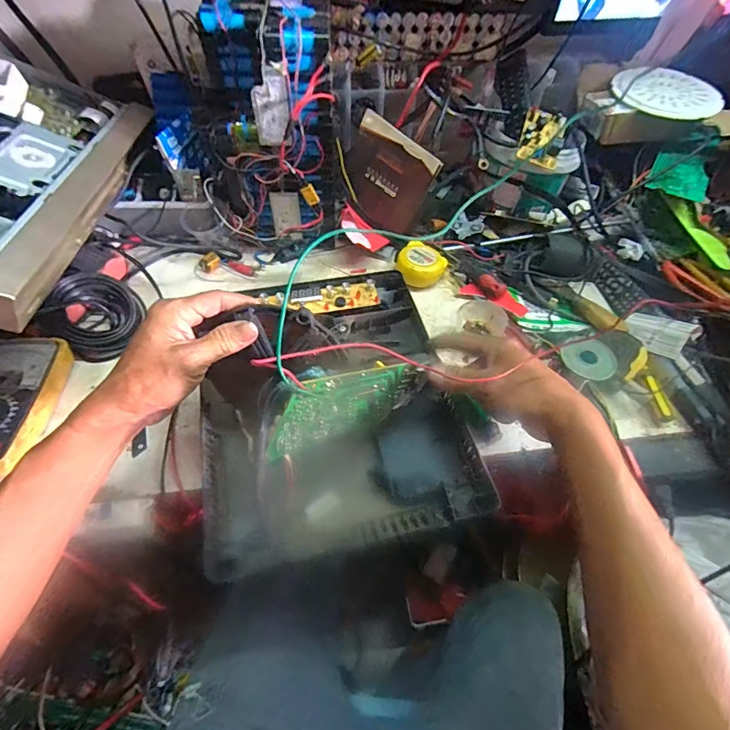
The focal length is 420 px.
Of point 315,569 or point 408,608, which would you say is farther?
point 408,608

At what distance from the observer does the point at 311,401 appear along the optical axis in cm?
32.7

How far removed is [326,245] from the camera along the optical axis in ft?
2.188

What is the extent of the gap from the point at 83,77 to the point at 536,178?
68.5 cm

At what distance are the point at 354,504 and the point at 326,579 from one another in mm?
172

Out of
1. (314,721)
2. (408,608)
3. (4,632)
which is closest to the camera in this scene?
(4,632)

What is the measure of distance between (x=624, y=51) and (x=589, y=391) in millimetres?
537

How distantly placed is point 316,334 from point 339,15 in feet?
1.587

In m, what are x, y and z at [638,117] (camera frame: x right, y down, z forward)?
(0.380, -0.344, 0.585)

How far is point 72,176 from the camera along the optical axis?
475 mm

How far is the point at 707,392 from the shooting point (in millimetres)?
512

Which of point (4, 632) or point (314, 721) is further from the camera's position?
point (314, 721)

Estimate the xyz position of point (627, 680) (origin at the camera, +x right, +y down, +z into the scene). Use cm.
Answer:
(16.7, 20.0, 26.7)

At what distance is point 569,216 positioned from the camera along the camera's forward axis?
63.7 cm

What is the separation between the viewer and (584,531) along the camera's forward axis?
1.051 ft

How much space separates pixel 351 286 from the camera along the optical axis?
0.559m

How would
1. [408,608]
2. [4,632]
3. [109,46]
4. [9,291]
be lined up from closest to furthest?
[4,632]
[9,291]
[109,46]
[408,608]

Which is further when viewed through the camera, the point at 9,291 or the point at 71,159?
the point at 71,159

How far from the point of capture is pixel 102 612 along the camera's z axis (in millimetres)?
691

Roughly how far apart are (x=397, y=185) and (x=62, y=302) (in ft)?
1.563

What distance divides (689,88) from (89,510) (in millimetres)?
936

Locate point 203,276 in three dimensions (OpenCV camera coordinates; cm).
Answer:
(-24.6, -13.5, 64.1)

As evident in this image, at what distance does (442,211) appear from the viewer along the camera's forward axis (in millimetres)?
685
